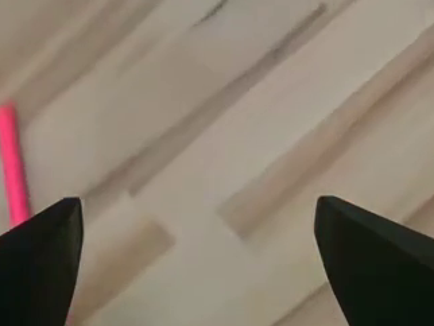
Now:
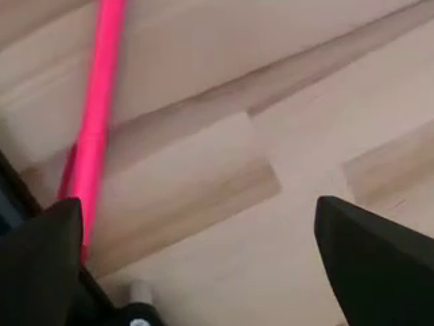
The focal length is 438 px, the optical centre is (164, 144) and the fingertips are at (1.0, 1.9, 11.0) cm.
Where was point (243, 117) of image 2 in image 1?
[128, 197]
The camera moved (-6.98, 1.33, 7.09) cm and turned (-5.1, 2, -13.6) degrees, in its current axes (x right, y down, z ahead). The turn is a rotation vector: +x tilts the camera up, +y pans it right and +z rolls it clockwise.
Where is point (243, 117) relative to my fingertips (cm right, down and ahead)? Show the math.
In image 1: (128, 197)
Lens distortion: small
With the camera's turn undone = (128, 197) rotated by (5.1, -2, 13.6) degrees = (106, 147)
Disparity in x = 106 - 243 = -137 px
Pixels from centre = 106 - 164 = -58 px
Depth = (focal length * move right - pixels from centre * move ahead) / disparity = (438 * (-6.98) - (-58) * 7.09) / (-137) = (-3057.24 - (-411.22)) / (-137) = -2646.02 / (-137) = 19.3 cm
Right of the camera = (x - centre x) * depth / focal length = (243 - 164) * 19.3 / 438 = 3.5 cm
Down from the camera = (y - centre y) * depth / focal length = (117 - 144) * 19.3 / 438 = -1.2 cm
Offset = (right, down, depth) - fingertips = (3.5, -1.2, 19.3) - (1.0, 1.9, 11.0) = (2.5, -3.1, 8.3) cm
Would the fingertips close on that exact spot? no
